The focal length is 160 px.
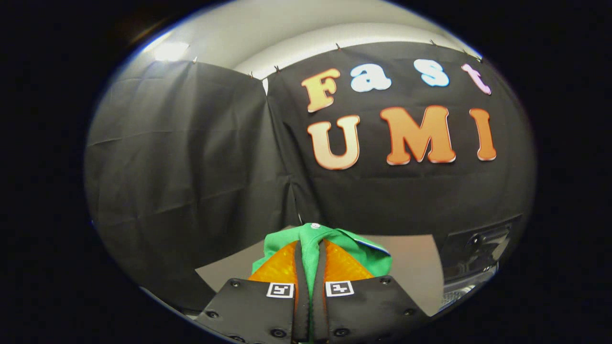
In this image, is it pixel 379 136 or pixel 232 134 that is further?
pixel 232 134

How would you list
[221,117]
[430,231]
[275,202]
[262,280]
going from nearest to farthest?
[262,280]
[430,231]
[221,117]
[275,202]

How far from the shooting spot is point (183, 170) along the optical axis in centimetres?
59.3

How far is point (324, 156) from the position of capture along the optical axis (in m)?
0.973

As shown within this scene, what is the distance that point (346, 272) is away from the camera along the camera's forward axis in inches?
3.22

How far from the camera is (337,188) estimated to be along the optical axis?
0.982 meters

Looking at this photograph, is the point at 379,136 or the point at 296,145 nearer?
the point at 379,136

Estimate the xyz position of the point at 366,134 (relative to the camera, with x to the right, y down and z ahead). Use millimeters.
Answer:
(310, -278, 789)

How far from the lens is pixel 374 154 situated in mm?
791

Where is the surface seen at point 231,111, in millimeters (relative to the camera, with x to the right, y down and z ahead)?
(-513, -500, 836)

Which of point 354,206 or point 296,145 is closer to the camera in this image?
point 354,206

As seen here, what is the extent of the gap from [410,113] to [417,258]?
769 millimetres

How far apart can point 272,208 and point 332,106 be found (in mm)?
853

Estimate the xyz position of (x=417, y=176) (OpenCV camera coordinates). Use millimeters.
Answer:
(552, -13, 677)

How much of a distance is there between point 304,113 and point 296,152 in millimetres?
325

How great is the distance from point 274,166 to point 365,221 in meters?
0.737

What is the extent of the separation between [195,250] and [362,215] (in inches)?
40.33

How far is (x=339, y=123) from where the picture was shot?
0.866 metres

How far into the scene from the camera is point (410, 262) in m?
0.211

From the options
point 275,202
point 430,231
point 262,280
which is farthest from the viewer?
point 275,202

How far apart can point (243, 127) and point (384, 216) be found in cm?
109.1

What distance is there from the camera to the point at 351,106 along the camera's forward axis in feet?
2.638

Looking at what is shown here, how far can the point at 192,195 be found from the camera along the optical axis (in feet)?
2.078
